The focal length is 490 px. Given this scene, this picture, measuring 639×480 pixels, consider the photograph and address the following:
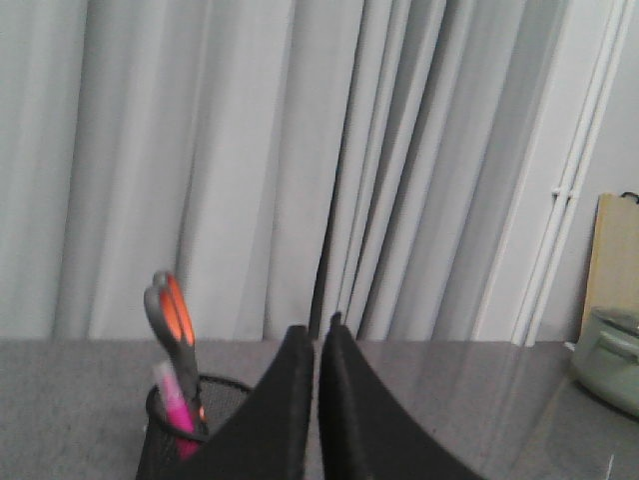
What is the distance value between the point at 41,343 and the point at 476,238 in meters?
0.74

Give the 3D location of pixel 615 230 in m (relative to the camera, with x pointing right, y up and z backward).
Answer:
(0.685, -0.024, -1.152)

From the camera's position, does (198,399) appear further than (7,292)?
No

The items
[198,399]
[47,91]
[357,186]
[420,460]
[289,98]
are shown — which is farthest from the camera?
[357,186]

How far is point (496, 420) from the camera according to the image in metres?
0.68

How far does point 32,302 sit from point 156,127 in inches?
9.39

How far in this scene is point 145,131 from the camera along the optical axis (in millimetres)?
566

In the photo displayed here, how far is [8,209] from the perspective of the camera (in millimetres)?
512

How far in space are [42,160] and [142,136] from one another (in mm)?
104

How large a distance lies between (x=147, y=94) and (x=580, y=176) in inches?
35.09

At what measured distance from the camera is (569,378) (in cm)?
90.9

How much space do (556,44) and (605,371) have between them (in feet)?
1.95

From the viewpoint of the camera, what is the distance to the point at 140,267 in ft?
2.00

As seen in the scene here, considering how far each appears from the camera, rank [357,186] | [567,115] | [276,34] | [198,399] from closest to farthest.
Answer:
[198,399] < [276,34] < [357,186] < [567,115]

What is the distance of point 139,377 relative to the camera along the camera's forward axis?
556mm

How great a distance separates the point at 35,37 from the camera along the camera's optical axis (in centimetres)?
49.2

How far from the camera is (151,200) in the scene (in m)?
0.60

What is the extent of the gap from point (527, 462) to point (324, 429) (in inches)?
23.67

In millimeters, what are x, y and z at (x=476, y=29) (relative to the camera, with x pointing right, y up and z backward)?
(267, 325, -846)

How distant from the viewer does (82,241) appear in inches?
23.27

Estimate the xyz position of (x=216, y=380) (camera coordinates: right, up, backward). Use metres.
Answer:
(-0.084, -0.129, -0.400)

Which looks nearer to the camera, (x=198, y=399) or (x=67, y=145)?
(x=198, y=399)

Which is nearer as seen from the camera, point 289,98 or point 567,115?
point 289,98
